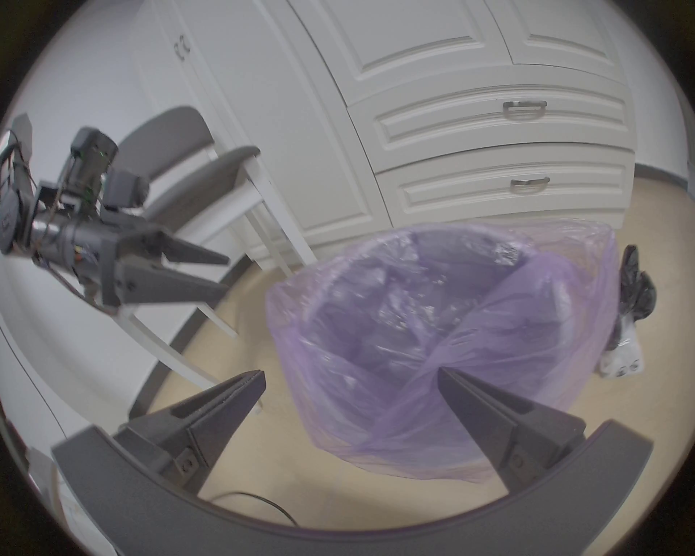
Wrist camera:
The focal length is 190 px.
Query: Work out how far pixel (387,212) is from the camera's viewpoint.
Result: 53.4 centimetres
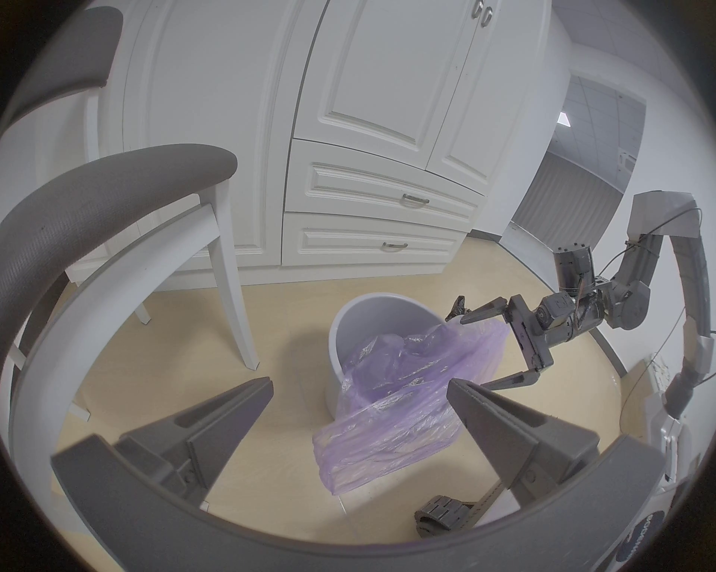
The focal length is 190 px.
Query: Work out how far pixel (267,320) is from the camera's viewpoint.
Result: 52.0 centimetres
